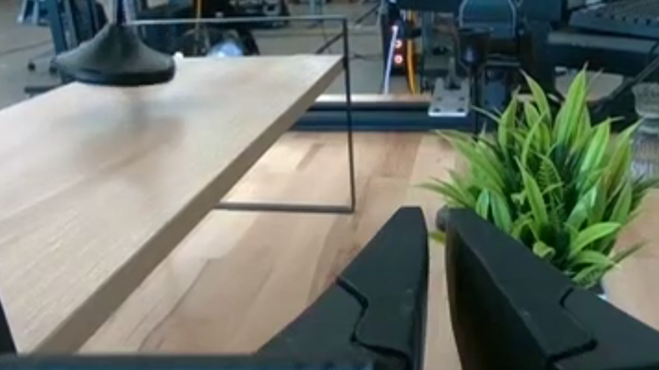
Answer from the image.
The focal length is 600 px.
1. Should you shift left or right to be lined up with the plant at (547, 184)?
Right
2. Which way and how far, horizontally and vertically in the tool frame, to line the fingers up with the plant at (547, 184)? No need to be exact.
Right 7 cm, down 7 cm
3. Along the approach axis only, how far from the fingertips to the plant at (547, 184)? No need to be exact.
17 cm
